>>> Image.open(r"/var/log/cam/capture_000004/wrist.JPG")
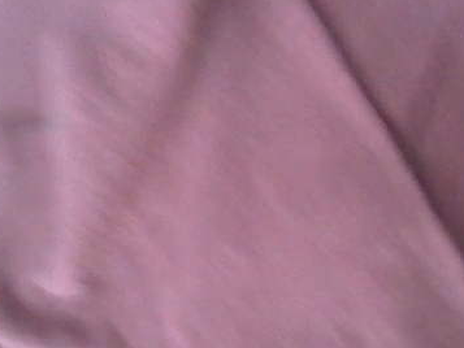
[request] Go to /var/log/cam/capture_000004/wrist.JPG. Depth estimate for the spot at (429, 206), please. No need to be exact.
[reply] 5 inches.
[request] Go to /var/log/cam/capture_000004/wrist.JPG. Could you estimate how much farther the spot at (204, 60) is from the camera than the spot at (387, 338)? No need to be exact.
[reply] 1 inch.
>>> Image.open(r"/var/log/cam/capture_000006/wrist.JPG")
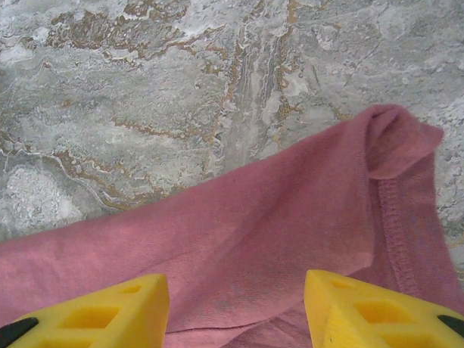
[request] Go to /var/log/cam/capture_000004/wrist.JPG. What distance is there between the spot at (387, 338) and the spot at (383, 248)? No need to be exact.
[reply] 1 inch.
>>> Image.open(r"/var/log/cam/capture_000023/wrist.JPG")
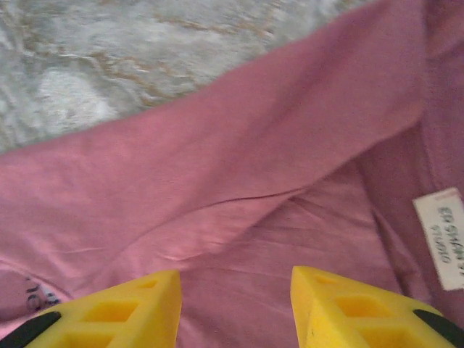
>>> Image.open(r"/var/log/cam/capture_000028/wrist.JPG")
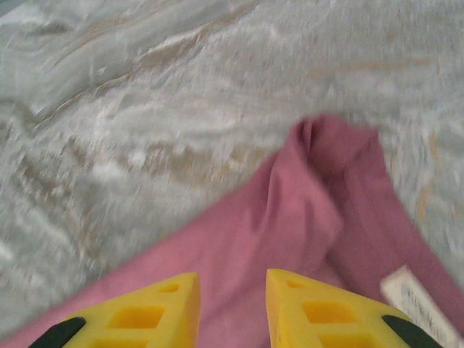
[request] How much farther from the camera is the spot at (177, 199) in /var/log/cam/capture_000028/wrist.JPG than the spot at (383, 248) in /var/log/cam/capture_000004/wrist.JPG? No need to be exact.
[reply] 3 inches.
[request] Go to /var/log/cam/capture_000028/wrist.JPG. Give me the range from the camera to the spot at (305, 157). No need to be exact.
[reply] 7 inches.
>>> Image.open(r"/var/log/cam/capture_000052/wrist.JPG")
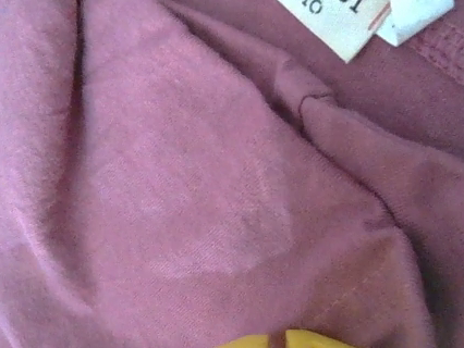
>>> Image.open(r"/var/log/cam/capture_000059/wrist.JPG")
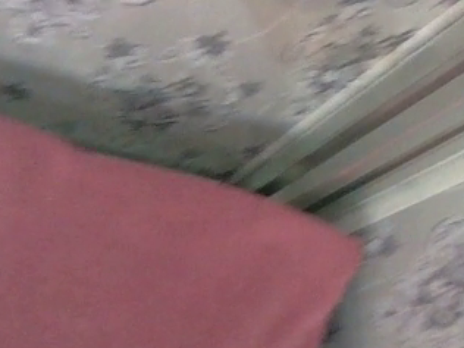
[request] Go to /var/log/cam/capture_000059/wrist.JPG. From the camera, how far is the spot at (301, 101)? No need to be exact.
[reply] 10 inches.
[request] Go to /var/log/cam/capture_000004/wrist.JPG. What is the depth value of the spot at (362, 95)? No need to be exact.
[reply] 5 inches.
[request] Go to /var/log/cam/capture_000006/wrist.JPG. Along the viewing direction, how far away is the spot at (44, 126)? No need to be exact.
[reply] 8 inches.
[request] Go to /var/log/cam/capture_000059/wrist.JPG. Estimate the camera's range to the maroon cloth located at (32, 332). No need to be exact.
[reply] 8 inches.
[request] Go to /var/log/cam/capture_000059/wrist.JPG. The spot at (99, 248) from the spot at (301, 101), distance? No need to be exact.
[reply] 4 inches.
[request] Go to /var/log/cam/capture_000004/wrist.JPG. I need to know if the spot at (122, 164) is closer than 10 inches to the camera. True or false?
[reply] True.
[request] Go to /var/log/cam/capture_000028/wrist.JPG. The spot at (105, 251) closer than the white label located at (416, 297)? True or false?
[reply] False.
